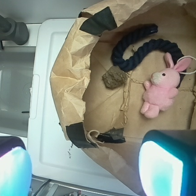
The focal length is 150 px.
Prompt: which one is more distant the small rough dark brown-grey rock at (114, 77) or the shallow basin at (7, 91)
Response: the shallow basin

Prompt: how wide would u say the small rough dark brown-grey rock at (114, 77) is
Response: about 0.036 metres

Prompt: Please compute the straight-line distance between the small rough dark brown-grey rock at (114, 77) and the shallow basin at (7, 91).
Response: about 0.275 metres

